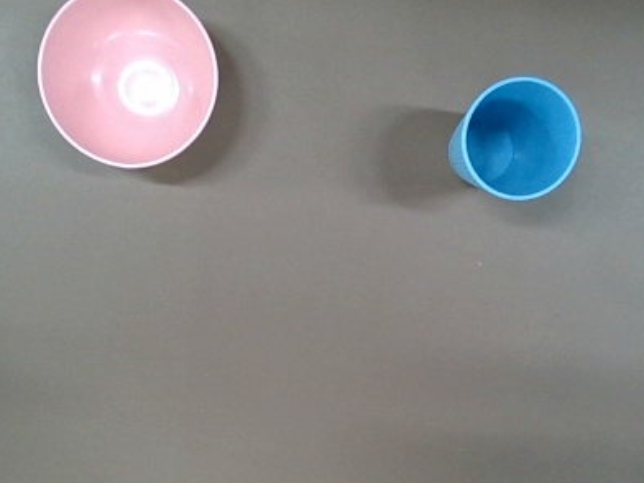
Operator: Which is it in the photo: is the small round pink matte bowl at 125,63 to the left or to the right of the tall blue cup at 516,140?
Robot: left
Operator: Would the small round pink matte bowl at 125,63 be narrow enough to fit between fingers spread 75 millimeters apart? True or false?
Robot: false
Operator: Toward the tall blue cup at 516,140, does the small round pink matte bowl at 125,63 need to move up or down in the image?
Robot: down
